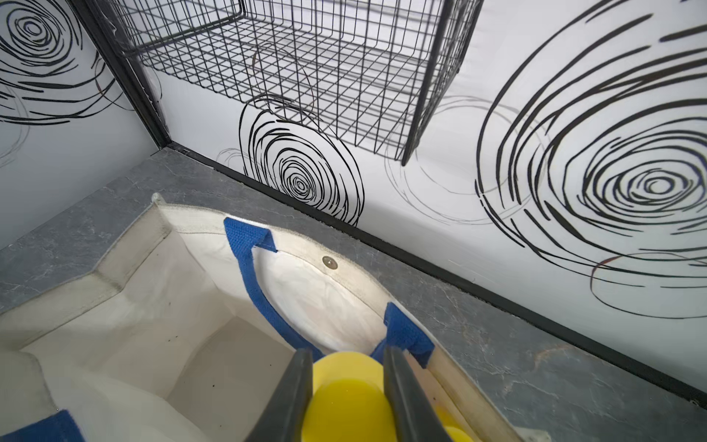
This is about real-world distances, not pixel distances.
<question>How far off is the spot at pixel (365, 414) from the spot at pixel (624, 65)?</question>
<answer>Approximately 31.9 cm.</answer>
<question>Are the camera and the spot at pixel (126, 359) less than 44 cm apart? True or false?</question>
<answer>True.</answer>
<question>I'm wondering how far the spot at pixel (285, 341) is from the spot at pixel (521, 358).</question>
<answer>Approximately 34.9 cm.</answer>
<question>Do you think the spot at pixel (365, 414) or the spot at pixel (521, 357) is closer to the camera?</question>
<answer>The spot at pixel (365, 414).</answer>
